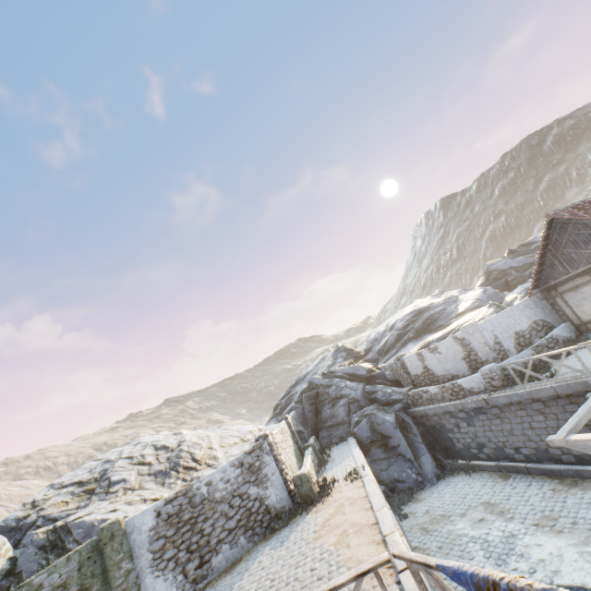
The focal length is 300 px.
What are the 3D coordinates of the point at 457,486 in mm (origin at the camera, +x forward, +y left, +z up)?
(14531, -7969, -9377)

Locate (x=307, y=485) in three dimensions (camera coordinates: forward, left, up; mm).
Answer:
(12055, -471, -7741)

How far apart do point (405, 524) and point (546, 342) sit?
36.4ft

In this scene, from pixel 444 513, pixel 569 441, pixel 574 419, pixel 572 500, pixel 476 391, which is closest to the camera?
pixel 569 441

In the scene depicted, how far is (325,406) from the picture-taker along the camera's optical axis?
71.8 feet

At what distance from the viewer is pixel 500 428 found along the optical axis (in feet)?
44.8

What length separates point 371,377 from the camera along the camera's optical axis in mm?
22297

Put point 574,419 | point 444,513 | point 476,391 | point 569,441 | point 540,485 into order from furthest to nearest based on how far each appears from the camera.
point 476,391 → point 444,513 → point 540,485 → point 574,419 → point 569,441

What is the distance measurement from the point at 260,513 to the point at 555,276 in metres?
17.7

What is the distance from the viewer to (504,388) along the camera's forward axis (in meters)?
13.2

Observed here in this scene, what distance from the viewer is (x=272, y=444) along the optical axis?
1291cm

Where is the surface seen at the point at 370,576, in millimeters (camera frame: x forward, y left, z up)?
(6348, -1617, -6040)

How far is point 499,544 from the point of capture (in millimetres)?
9977

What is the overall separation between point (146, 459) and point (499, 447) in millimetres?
19758

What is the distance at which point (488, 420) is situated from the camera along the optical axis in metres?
14.1

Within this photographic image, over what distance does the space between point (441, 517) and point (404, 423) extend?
579 cm

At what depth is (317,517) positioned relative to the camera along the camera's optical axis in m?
10.5

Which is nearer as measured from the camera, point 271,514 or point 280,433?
point 271,514

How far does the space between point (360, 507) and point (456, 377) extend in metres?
9.99

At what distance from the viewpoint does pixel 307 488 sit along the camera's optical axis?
39.5 ft

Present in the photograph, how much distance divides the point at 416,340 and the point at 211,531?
22971 mm

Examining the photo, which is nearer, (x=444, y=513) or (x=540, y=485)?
(x=540, y=485)

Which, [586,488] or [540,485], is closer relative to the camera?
[586,488]
